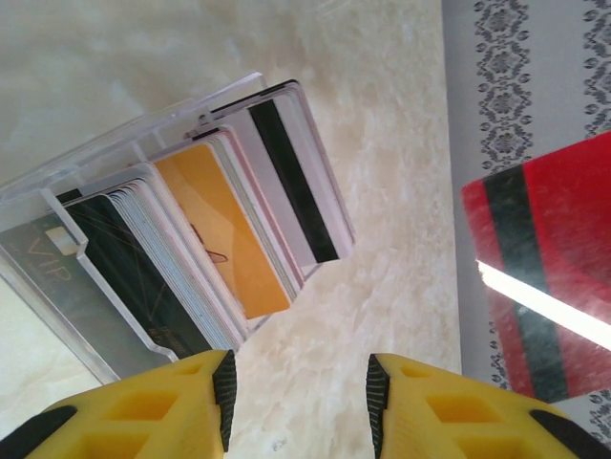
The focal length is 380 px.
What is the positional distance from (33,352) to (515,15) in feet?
2.237

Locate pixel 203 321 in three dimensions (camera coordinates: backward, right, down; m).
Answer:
(-0.151, -0.038, 0.036)

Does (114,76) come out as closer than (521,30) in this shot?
Yes

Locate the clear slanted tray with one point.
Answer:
[57,287]

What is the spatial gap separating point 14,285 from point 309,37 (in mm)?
266

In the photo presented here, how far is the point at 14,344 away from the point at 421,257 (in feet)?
1.422

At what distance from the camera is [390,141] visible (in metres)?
0.419

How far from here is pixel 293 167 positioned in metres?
0.173

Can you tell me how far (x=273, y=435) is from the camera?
266 mm

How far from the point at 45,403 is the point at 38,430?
0.127 meters

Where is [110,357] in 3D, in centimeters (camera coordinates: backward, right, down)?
(-16.7, -8.5, 5.6)

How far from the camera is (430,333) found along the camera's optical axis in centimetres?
50.8

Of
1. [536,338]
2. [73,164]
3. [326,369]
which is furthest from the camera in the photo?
[326,369]

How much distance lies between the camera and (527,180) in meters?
0.099

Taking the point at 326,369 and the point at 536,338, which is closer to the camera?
the point at 536,338

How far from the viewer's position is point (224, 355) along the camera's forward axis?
0.281 feet

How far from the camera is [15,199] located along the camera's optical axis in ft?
0.477

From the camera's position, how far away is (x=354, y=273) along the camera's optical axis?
0.355m
